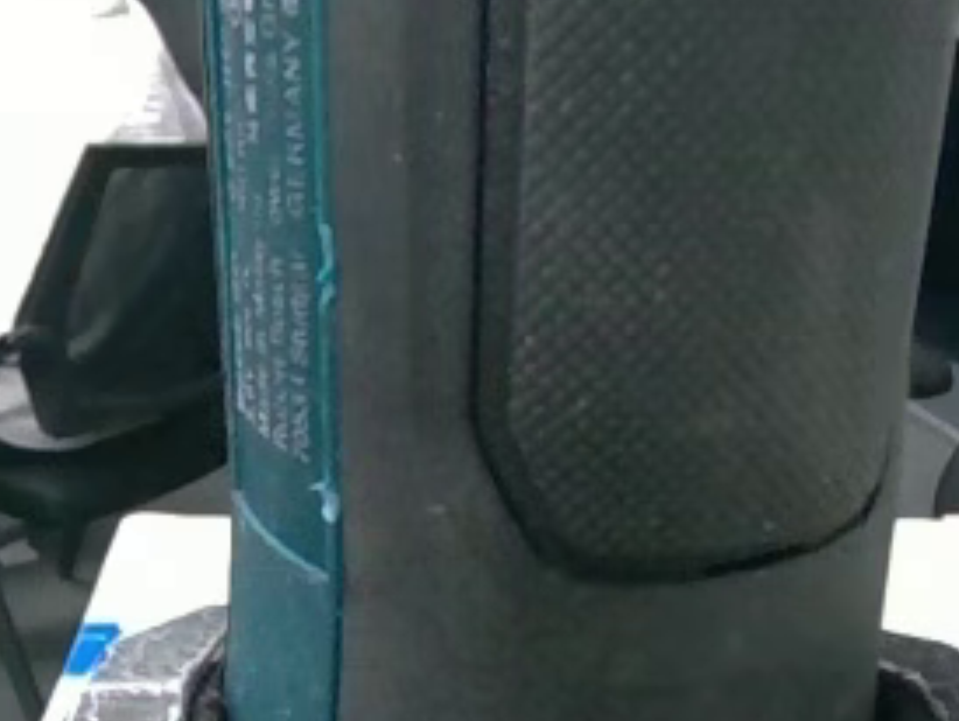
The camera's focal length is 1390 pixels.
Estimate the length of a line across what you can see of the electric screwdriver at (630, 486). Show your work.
Actual size ~ 3.3 cm
Opposite edges: (236, 486), (890, 486)
Apparent size = 890 - 236 = 654 px
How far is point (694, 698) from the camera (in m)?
0.066
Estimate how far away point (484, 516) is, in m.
0.062
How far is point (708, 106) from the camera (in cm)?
5.7
